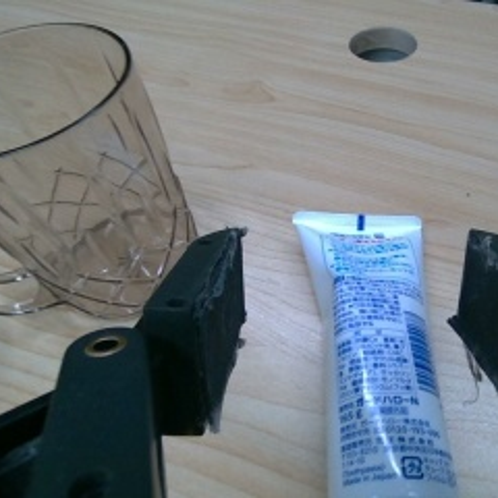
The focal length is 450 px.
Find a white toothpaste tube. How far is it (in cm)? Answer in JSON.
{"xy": [389, 457], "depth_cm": 12.9}
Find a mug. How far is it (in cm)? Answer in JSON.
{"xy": [21, 131], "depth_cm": 18.9}
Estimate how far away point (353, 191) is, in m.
0.244
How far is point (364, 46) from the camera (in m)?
0.347
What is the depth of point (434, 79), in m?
0.301
